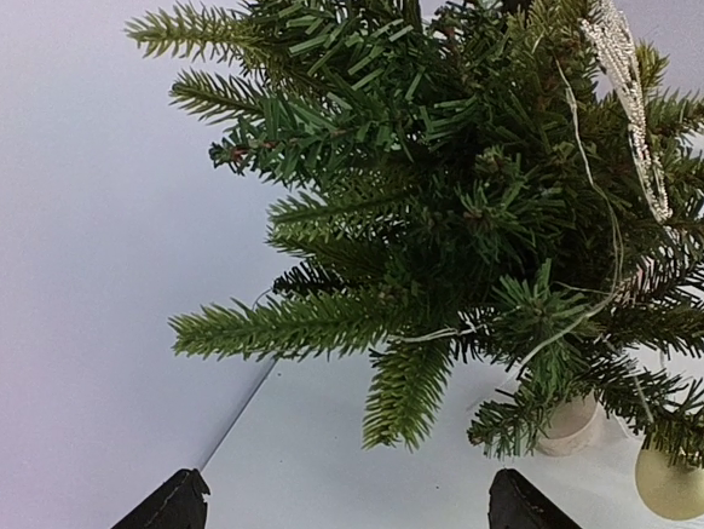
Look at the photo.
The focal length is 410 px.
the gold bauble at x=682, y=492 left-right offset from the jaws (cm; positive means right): 15.1
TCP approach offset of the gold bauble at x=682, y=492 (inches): 0.5
